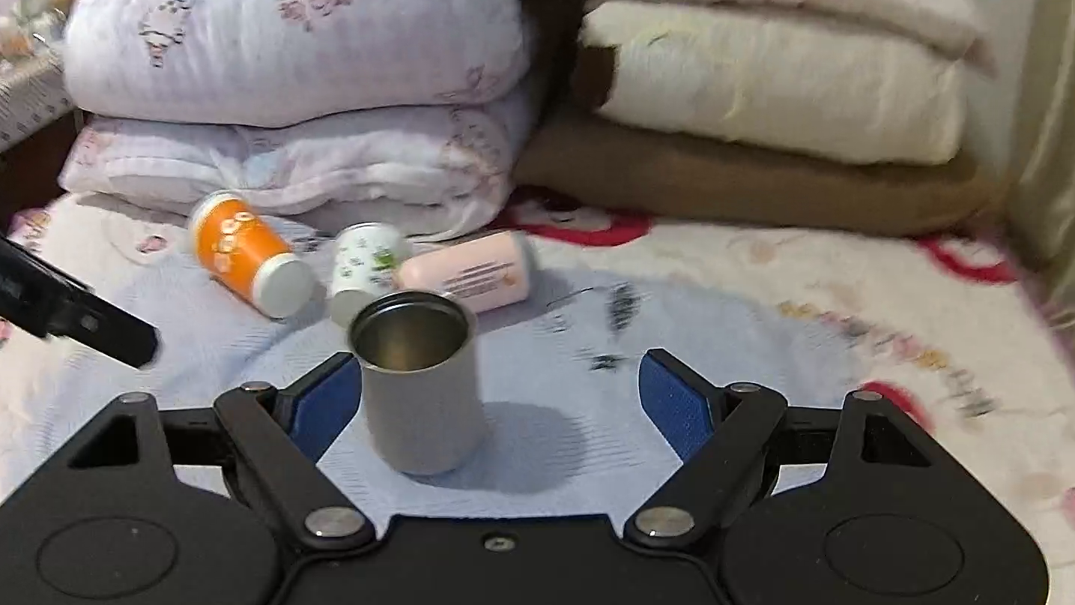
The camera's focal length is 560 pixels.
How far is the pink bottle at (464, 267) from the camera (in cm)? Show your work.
Physical span ≈ 5.8 cm
Edge pixels: (458, 244), (477, 311)
Span in pixels = √((477 - 458)² + (311 - 244)²) = 70 px
Depth = focal length × physical span / span in pixels = 560 × 5.8 / 70 = 46.4 cm
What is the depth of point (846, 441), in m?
0.07
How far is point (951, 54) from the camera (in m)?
0.49
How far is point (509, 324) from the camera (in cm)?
47.5
